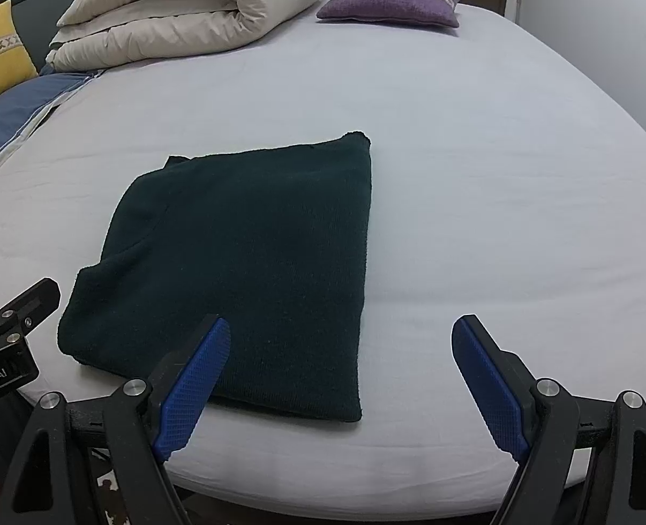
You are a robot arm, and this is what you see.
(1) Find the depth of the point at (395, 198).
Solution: about 13.4 inches
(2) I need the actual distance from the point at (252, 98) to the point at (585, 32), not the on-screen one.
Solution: about 76.3 inches
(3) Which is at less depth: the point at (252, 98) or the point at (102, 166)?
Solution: the point at (102, 166)
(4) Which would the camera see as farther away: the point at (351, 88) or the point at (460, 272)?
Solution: the point at (351, 88)
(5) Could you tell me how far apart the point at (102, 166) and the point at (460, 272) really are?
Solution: about 20.2 inches
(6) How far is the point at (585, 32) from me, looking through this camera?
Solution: about 42.1 inches
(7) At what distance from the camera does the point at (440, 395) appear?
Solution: about 8.5 inches
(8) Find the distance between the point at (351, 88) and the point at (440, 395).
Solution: about 19.4 inches
